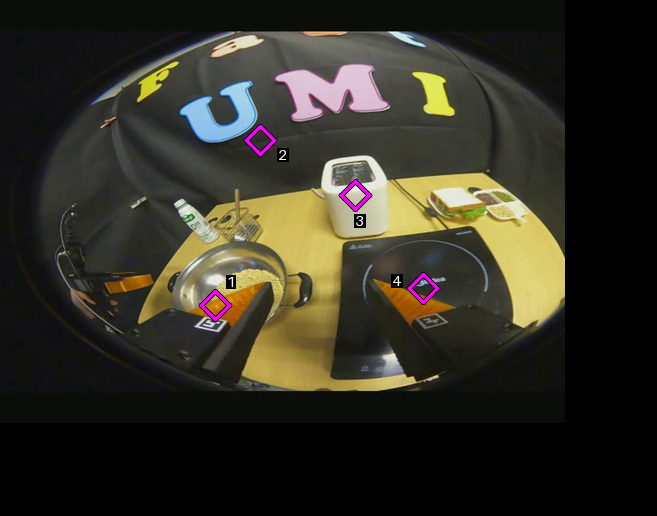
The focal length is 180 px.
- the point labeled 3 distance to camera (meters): 0.29
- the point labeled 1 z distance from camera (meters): 0.10
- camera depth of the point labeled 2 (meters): 0.60
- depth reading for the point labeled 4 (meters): 0.17
